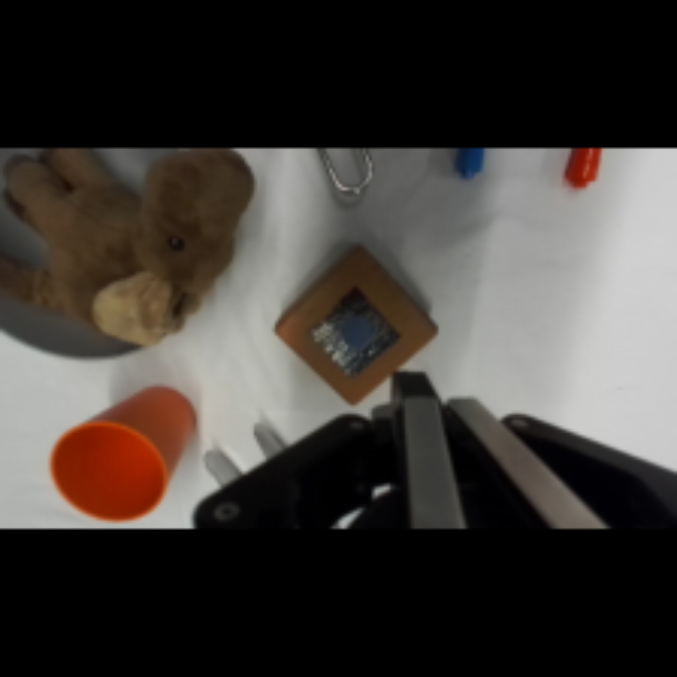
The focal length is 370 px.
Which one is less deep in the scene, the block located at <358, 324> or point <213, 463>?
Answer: The block located at <358, 324>
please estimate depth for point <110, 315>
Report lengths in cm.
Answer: 19.6cm
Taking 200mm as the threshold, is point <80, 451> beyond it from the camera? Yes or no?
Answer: Yes
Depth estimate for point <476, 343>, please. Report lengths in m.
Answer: 0.311m
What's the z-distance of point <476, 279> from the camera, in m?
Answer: 0.297m
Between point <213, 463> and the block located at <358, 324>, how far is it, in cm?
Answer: 18.6cm
